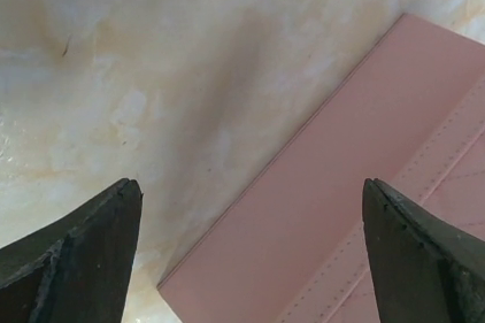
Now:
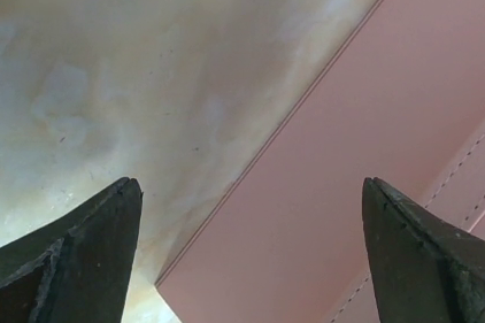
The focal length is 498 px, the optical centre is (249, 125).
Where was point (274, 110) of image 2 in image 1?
[267, 148]
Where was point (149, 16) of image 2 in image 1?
[190, 64]
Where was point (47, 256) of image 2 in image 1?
on the gripper
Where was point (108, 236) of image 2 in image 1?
on the gripper
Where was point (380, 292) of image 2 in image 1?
on the gripper
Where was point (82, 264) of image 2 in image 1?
on the gripper
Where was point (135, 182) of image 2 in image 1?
on the gripper
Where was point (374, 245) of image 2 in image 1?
on the gripper
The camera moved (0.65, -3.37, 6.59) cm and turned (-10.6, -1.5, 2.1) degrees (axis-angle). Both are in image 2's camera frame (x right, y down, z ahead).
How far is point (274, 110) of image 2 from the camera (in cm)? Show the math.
Same point in image 1: (267, 148)
Lens distortion: small
Corrected for the turn = (267, 148) rotated by (10.6, 1.5, -2.1) degrees = (279, 54)
Parallax in y = 54 − 110 = -56 px
Pixels from centre = 54 − 125 = -71 px
Depth = (focal length × move down − pixels from centre × move ahead) / parallax = (498 × (-3.37) − (-71) × 6.59) / (-56) = (-1678.26 − (-467.89)) / (-56) = -1210.37 / (-56) = 21.6 cm
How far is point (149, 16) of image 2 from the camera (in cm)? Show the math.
Same point in image 1: (190, 64)
Lens distortion: small
Corrected for the turn = (190, 64) rotated by (10.6, 1.5, -2.1) degrees = (197, -30)
Parallax in x = 197 − 149 = 48 px
Pixels from centre = 197 − 249 = -52 px
Depth = (focal length × move right − pixels from centre × move ahead) / parallax = (498 × 0.65 − (-52) × 6.59) / 48 = (323.7 − (-342.68)) / 48 = 666.38 / 48 = 13.9 cm
